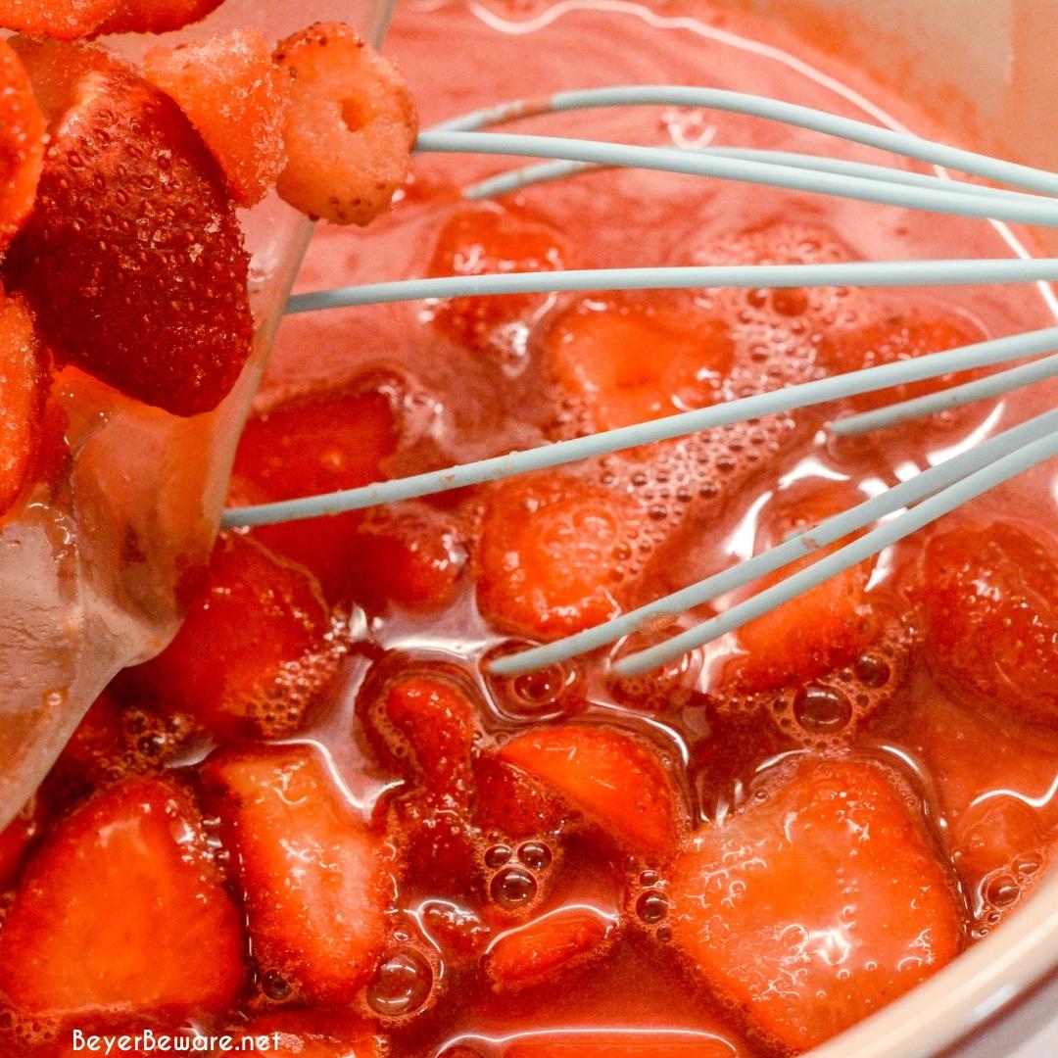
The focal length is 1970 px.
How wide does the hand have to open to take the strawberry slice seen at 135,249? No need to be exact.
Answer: I'd say 2 cm.
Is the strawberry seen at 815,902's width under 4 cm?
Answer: yes
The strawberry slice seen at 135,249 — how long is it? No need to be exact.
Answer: It's about 3 cm long.
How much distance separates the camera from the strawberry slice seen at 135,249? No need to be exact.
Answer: It's 17 cm away.
